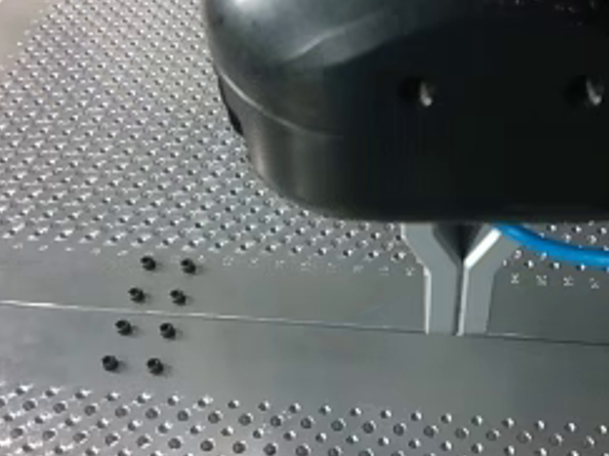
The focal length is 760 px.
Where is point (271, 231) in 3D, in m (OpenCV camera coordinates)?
(-0.025, 0.003, 0.611)

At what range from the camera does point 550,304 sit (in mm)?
538

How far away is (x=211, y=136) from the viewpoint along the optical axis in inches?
27.45

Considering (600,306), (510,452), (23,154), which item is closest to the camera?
(510,452)

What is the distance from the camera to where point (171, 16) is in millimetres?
836

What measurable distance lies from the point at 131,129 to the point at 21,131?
0.09m

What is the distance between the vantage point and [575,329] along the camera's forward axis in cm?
52.1

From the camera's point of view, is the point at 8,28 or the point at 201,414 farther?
the point at 8,28

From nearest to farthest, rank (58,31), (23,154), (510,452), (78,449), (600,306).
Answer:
(510,452) → (78,449) → (600,306) → (23,154) → (58,31)

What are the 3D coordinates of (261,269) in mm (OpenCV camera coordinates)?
(-32, 31, 583)

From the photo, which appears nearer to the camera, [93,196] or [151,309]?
[151,309]

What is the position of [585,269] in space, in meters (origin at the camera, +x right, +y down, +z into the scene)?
(0.213, 0.031, 0.559)

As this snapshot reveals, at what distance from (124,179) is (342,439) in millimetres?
309

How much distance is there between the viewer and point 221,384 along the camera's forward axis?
0.51m

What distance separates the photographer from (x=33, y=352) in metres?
0.55

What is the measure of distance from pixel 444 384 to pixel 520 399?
5.1 centimetres

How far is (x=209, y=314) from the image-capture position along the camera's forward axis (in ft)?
1.83

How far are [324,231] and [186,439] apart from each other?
19.9 cm

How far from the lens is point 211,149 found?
685 millimetres

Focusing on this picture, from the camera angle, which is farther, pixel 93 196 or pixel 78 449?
pixel 93 196

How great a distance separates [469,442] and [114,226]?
32.7 centimetres

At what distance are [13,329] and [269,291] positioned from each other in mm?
177

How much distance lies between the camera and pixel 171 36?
31.92 inches
